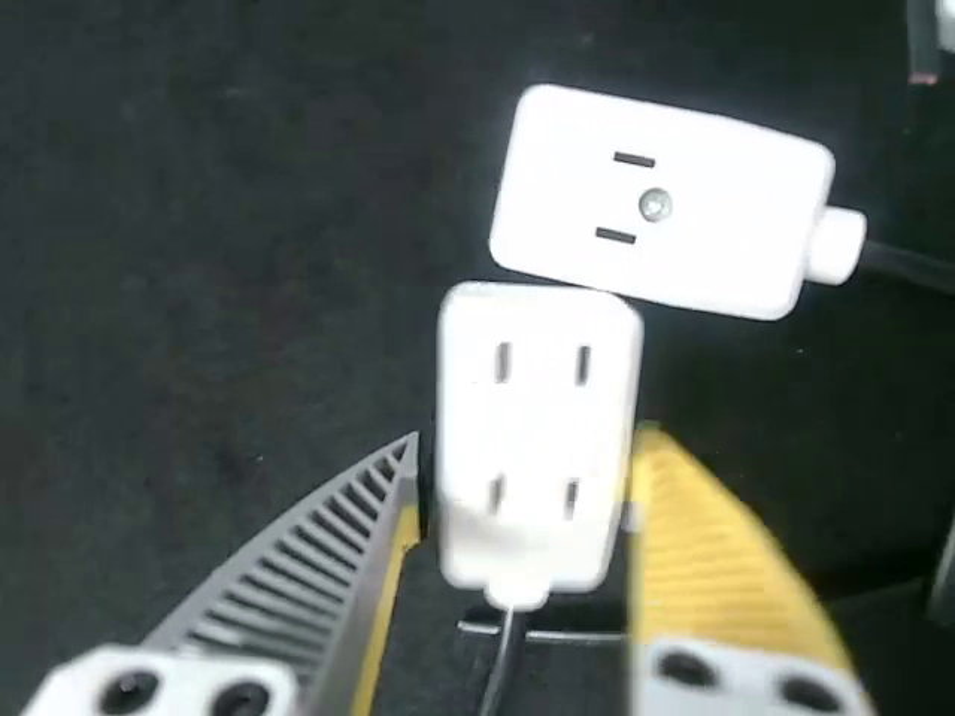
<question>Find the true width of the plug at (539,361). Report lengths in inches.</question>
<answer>Around 1.2 inches, I'd say.</answer>
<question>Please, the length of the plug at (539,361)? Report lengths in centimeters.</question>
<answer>About 5.3 centimeters, I think.</answer>
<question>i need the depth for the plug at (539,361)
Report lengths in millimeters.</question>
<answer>Estimated at 102 millimeters.</answer>
